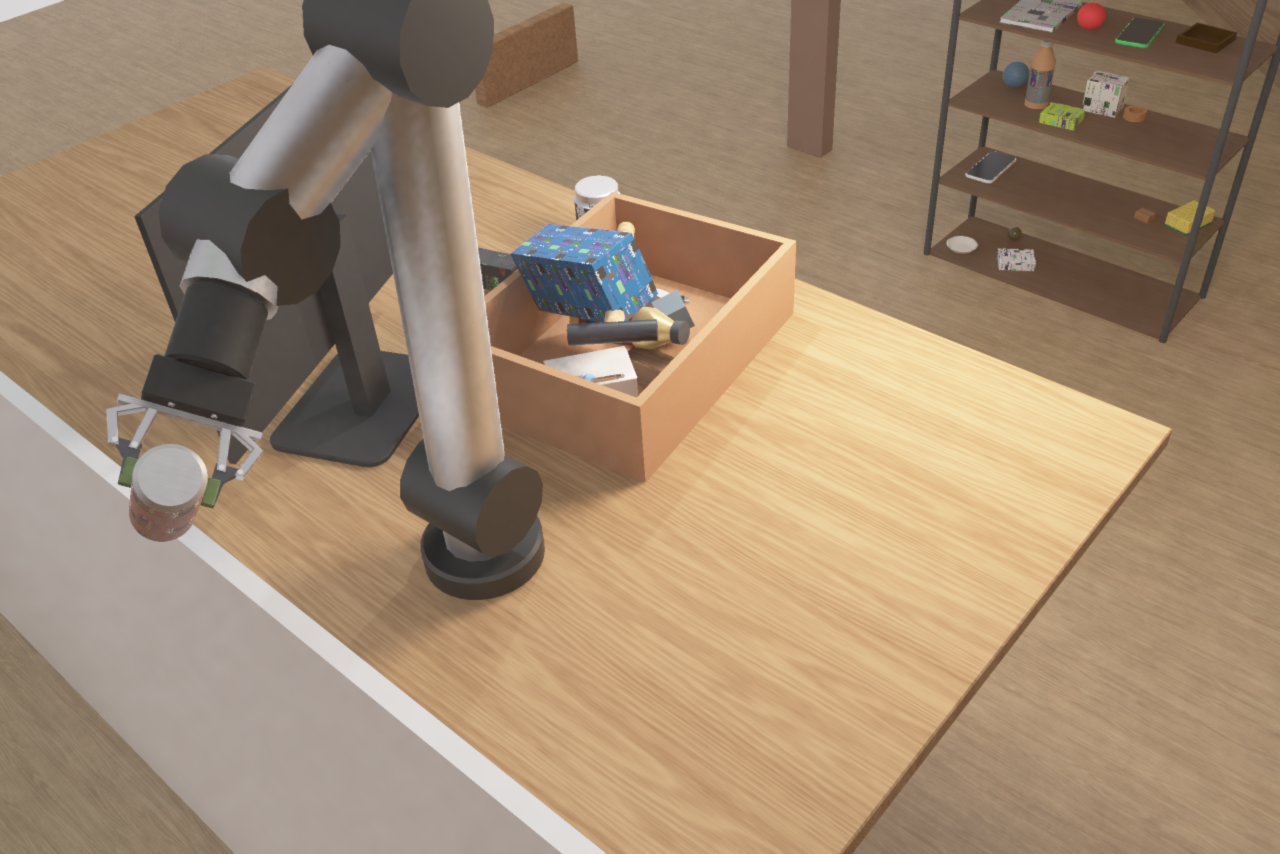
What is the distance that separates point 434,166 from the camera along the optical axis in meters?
0.99

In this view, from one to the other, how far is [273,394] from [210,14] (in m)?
4.34

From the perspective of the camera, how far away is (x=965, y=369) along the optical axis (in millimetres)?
1546

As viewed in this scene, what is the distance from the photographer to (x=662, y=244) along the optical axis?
1706mm

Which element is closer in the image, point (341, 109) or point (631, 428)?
point (341, 109)

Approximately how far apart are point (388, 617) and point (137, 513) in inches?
15.78

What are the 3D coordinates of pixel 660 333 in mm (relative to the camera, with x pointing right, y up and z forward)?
(26, 120, 1503)

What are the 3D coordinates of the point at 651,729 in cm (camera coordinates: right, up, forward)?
(1.1, -29.7, 114.6)

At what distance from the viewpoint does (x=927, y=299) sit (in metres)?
3.14

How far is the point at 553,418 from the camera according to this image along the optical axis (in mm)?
1439

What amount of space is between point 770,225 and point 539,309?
2.01 metres

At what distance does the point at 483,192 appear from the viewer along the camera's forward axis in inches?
77.95

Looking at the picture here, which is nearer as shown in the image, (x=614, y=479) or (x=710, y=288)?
(x=614, y=479)

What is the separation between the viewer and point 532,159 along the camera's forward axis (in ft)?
12.71

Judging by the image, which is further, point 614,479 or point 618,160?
point 618,160

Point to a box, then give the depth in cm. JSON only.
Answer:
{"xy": [584, 272], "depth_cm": 143.9}

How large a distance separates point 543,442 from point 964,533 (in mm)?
525

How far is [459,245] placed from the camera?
41.29 inches
